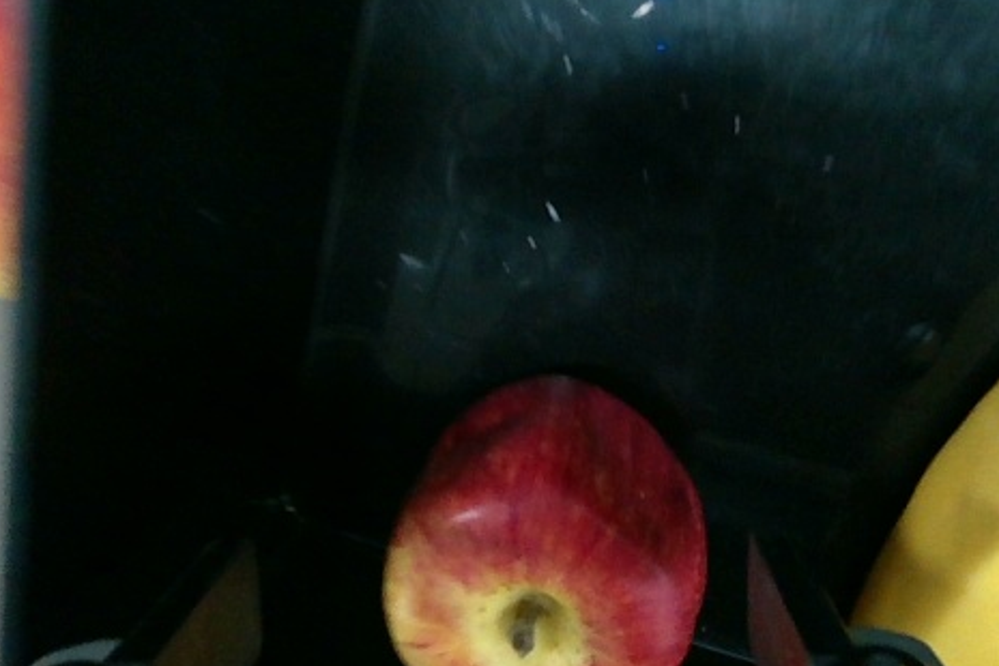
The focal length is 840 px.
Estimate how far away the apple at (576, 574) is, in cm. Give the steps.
True size ≈ 6.7 cm
Endpoints: (415, 488), (691, 637)
Apparent size = √((691 − 415)² + (637 − 488)²) = 314 px
Distance from the camera = focal length × true size / apparent size = 840 × 6.7 / 314 = 17.9 cm
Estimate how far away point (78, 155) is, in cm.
12.0
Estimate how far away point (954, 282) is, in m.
0.202
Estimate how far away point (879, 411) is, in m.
0.216
